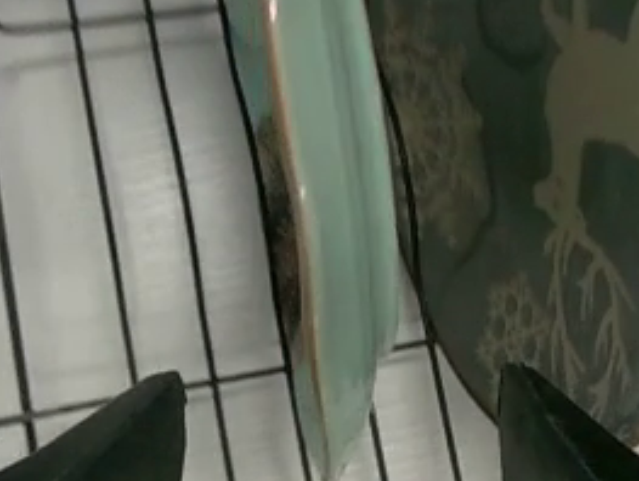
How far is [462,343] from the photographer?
0.33 m

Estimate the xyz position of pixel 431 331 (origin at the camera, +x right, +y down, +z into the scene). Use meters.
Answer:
(0.042, 0.034, 0.358)

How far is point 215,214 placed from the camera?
1.173ft

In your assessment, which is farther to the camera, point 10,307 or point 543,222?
point 10,307

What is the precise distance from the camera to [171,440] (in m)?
0.14

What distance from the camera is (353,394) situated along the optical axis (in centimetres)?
19.7

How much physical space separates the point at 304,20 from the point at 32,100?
20.9cm

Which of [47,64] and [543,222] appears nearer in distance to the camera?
[543,222]

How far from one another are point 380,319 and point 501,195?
111 mm

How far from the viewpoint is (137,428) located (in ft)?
0.40

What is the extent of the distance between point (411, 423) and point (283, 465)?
5.0 centimetres

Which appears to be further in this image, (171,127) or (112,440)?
(171,127)

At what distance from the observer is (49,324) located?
34.4 cm

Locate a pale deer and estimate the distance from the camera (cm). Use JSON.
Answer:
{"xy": [562, 93], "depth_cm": 25.7}

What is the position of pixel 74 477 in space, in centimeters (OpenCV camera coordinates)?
(-2.5, 2.5, 10.0)

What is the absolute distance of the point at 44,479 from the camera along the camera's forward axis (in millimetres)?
100

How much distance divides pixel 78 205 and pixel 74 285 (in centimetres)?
2.9

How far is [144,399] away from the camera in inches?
5.07
